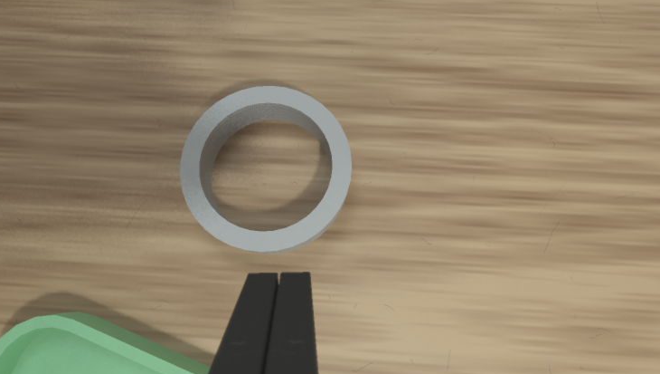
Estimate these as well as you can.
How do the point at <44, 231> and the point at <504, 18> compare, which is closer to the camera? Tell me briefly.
The point at <44, 231>, I think.
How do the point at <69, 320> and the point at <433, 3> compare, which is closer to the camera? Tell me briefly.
The point at <69, 320>, I think.
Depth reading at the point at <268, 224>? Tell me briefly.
Looks like 8.8 in.
